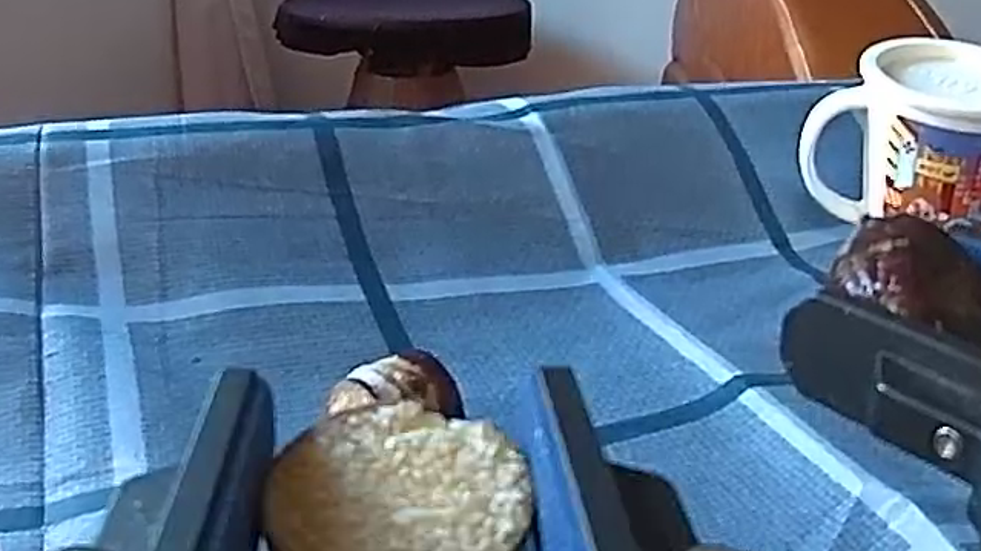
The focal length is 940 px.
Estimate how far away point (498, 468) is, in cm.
10.9
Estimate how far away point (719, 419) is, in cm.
29.9
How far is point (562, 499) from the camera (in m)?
0.093
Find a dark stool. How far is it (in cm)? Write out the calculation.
Position in the image: (416, 31)
Edge pixels: (277, 40), (529, 51)
Size in the image = √((529 − 277)² + (51 − 40)²) = 252 px
True size ≈ 57.8 cm
Depth = focal length × true size / size in the image = 940 × 57.8 / 252 = 215.6 cm
